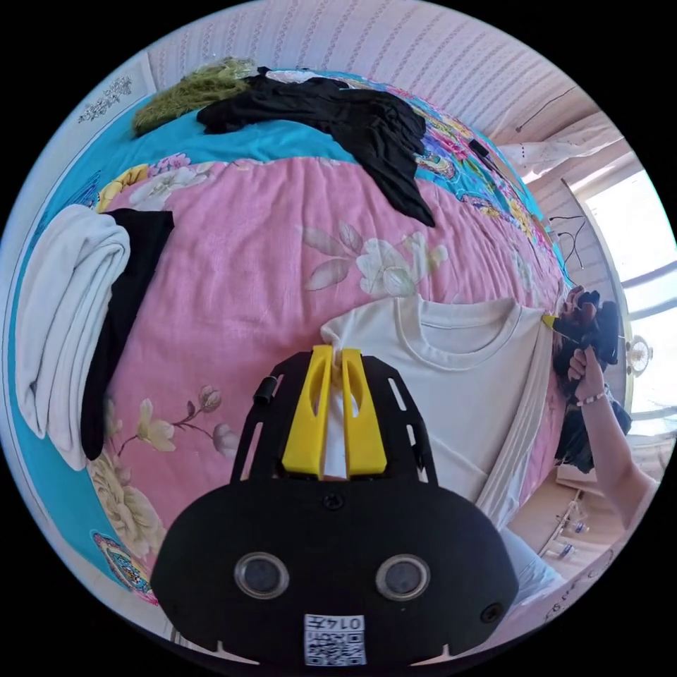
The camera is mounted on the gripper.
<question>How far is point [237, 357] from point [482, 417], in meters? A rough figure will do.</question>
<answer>About 0.38 meters apart.</answer>
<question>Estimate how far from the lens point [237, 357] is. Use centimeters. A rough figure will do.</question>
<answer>Estimated at 19 centimeters.</answer>
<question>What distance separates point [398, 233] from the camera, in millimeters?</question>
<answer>Depth: 271 millimeters.</answer>
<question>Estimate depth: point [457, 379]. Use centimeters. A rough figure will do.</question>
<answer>About 28 centimeters.</answer>
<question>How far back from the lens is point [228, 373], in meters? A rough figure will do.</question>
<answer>Roughly 0.18 meters.</answer>
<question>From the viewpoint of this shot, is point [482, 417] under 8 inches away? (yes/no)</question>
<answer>no</answer>
